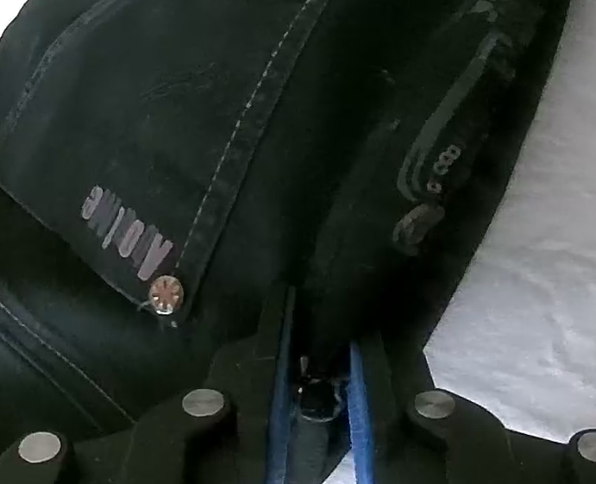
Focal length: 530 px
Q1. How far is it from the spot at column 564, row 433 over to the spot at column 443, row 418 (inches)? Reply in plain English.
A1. Between the spot at column 564, row 433 and the spot at column 443, row 418, the distance is 2.7 inches.

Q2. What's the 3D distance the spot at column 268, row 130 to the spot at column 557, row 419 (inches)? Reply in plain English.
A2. The 3D distance between the spot at column 268, row 130 and the spot at column 557, row 419 comes to 4.4 inches.

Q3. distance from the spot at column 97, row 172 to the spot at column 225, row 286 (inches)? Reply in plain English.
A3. The straight-line distance between the spot at column 97, row 172 and the spot at column 225, row 286 is 2.2 inches.

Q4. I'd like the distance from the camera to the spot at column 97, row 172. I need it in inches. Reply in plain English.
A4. The estimated depth of the spot at column 97, row 172 from the camera is 6.1 inches.

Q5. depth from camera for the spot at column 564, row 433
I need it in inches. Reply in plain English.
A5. The depth of the spot at column 564, row 433 is 4.8 inches.

